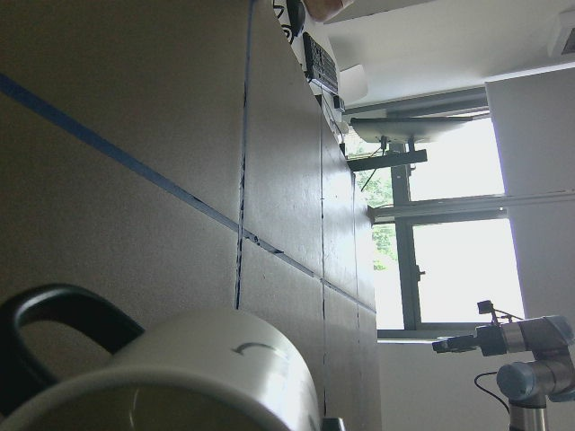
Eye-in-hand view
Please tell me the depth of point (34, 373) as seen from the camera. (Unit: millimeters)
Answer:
Somewhere near 112 mm.
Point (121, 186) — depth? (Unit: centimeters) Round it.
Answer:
Its depth is about 30 cm.
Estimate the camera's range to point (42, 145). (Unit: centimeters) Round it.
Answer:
I'd say 24 cm.
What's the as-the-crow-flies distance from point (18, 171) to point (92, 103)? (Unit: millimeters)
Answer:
Roughly 78 mm.
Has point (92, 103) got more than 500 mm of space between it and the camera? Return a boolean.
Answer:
false
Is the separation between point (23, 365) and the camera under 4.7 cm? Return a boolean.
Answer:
false
